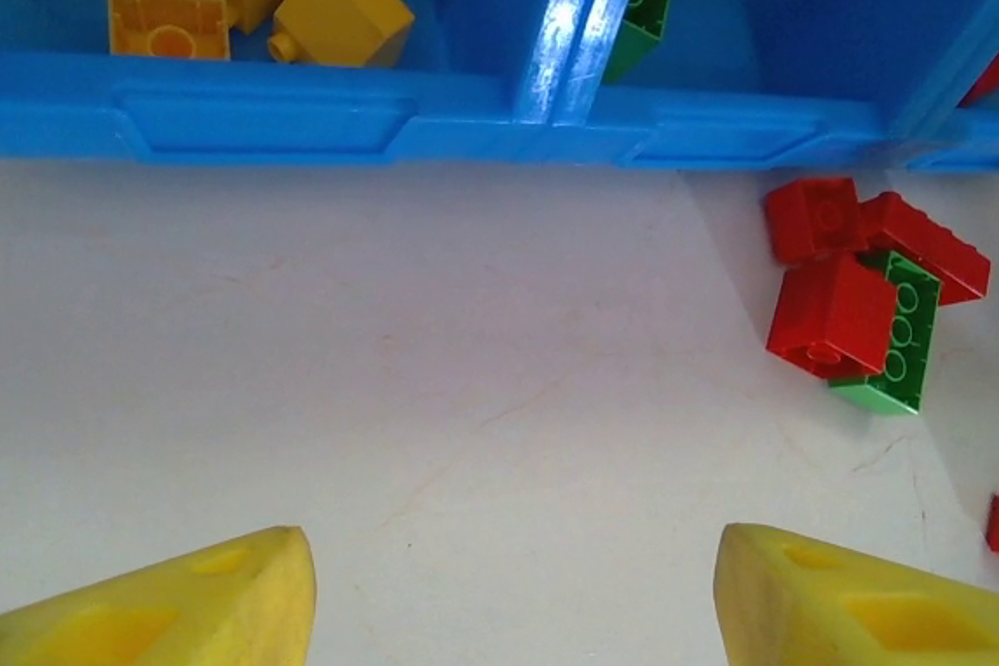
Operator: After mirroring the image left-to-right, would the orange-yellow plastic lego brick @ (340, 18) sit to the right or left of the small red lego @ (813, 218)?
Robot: Right.
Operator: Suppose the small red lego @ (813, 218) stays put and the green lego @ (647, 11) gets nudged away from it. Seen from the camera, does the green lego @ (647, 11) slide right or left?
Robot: Left.
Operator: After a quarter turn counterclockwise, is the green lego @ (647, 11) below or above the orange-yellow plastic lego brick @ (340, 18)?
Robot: Above.
